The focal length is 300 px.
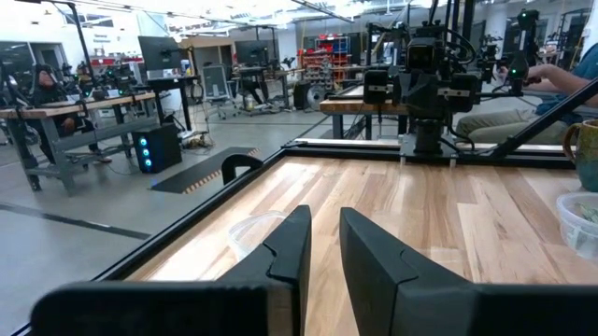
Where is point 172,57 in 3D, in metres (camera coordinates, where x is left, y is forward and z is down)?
(1.581, 3.695, -1.392)

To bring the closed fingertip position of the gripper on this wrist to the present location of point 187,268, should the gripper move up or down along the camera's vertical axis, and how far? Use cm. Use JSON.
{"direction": "down", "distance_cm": 11.7}

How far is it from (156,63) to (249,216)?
3.633 meters

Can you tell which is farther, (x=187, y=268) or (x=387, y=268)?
(x=187, y=268)

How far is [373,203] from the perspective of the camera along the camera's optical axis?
55.8 cm

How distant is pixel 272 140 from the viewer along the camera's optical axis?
3832 millimetres

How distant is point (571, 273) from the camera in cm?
35.2

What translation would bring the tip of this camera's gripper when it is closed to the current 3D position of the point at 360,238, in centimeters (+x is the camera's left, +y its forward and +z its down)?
(-0.5, -3.1, -0.1)

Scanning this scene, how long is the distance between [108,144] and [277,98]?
2756mm

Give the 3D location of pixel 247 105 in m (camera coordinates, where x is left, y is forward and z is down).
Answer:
(0.974, 5.462, -1.185)

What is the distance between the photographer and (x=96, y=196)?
9.429 feet

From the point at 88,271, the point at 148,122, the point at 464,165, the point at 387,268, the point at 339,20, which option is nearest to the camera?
the point at 387,268

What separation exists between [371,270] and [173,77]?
412.3cm

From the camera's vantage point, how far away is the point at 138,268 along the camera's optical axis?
16.38 inches

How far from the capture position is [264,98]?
5439 mm

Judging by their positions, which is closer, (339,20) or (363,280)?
(363,280)

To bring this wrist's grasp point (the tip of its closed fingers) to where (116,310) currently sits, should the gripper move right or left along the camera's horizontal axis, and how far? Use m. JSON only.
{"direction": "left", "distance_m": 0.032}

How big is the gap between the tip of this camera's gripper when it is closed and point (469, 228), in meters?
0.434

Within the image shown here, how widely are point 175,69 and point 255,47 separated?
194.1 cm

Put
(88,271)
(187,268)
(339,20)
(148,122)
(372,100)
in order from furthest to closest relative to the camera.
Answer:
(339,20) > (148,122) > (88,271) > (372,100) > (187,268)

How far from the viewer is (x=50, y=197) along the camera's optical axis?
2.980 metres

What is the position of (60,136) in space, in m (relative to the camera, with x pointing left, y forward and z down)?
(2.442, 3.035, -0.344)

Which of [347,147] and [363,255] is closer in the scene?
[363,255]

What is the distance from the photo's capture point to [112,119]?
372.4 centimetres

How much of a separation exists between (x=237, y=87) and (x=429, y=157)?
17.237 feet

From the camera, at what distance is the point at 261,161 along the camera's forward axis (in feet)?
2.429

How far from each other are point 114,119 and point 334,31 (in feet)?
12.227
